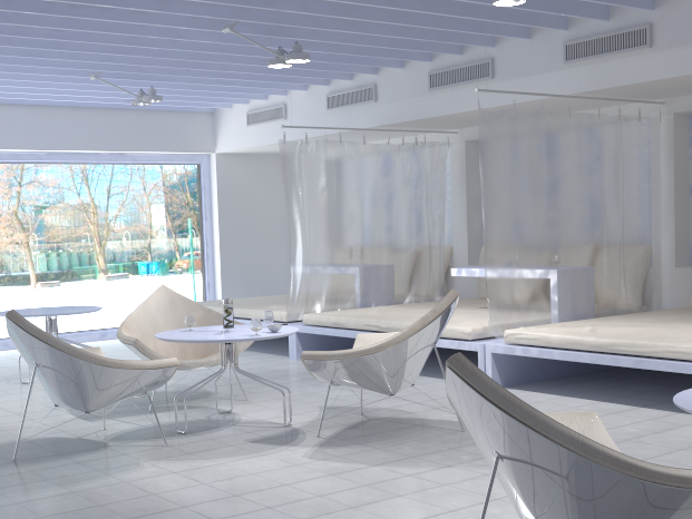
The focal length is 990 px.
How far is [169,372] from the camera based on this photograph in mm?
5034

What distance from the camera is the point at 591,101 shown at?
7.79 meters

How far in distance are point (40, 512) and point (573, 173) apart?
462cm

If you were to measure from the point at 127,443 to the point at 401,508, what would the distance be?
6.25 ft

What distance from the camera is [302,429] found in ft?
17.8

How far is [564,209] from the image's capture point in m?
7.09

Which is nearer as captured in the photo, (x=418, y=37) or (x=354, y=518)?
(x=354, y=518)

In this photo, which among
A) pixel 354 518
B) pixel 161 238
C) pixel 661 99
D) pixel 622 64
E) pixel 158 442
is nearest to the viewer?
pixel 354 518

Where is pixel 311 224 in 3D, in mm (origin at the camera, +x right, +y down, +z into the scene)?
(-299, -300, 8489)

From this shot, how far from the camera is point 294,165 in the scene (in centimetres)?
835

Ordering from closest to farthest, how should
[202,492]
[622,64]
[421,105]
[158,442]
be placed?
[202,492], [158,442], [622,64], [421,105]

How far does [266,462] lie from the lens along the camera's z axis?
4.67 metres

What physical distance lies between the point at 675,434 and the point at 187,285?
872 cm

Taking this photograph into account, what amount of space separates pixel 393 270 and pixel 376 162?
3.25ft

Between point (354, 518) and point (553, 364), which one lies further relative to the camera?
point (553, 364)

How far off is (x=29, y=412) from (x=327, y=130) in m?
4.39

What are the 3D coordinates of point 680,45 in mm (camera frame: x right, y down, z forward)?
(2147, -1378, 6569)

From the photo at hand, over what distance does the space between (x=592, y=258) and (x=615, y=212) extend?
43 cm

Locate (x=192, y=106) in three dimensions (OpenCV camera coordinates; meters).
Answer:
(-1.64, -1.63, 10.50)

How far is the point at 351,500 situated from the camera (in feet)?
13.1

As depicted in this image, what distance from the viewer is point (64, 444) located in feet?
17.0

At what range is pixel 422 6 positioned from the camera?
6.37 metres

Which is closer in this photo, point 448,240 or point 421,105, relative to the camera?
point 421,105
